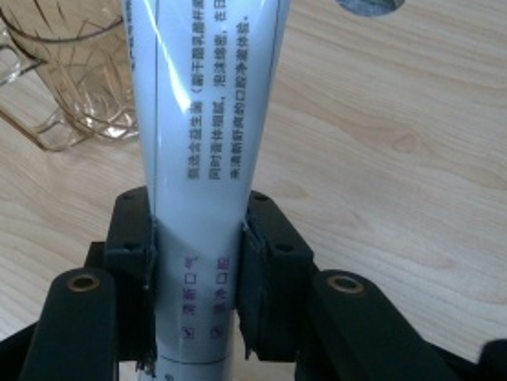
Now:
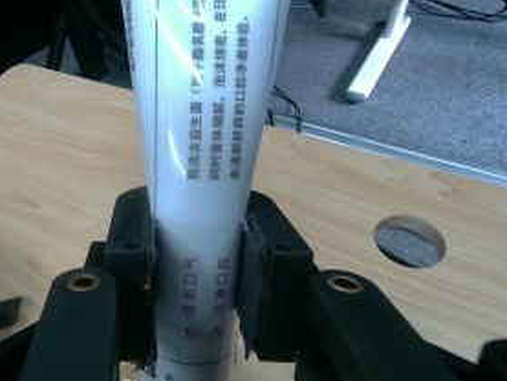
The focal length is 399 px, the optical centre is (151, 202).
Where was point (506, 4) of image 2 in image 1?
out of view
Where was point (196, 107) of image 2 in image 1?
moved
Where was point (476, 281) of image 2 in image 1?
[430, 27]
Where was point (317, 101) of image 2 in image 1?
out of view
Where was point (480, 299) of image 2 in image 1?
[429, 44]
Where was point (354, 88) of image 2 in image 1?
out of view
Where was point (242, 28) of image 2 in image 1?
moved
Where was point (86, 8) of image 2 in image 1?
out of view
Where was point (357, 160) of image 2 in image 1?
out of view
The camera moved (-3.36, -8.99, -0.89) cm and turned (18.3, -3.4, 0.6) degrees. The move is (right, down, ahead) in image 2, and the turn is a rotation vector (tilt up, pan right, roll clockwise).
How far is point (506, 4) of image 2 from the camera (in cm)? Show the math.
In image 1: out of view, so can't triangulate
Depth ≈ 142.2 cm
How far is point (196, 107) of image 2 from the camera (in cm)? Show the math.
In image 1: it moved, so can't triangulate
Depth ≈ 7.6 cm
